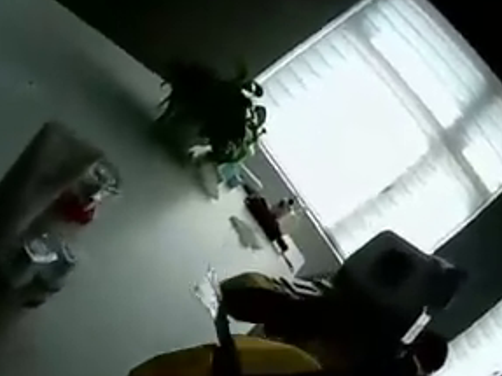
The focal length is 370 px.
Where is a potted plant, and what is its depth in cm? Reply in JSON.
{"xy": [212, 121], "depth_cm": 110.6}
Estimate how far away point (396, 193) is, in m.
2.34
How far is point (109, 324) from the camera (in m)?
0.41
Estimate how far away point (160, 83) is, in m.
1.76
